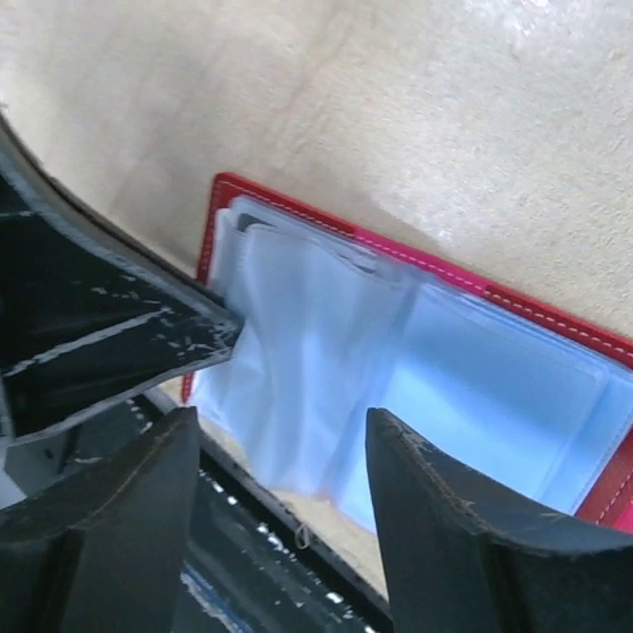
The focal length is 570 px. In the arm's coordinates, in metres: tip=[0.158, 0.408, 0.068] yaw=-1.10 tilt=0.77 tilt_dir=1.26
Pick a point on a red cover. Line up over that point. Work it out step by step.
Red cover: pixel (612, 507)
Spot straight below the gripper: (367, 367)
Error right in the picture ~ 0.074 m
Error up in the picture ~ -0.026 m
Picture right, in the arm's axes = (cos(yaw), sin(yaw)) = (cos(-1.10), sin(-1.10)) = (0.454, -0.891)
Picture up, in the arm's axes = (-sin(yaw), cos(yaw)) = (0.891, 0.454)
Move = error right * picture right + error up * picture up = 0.074 * (0.454, -0.891) + (-0.026) * (0.891, 0.454) = (0.010, -0.078) m
New position = tip + move = (0.158, 0.408) + (0.010, -0.078) = (0.168, 0.330) m
Distance to move = sqrt(0.010**2 + (-0.078)**2) = 0.079 m
Lined up to begin with (within 0.02 m)? 0.079 >= 0.02, so no
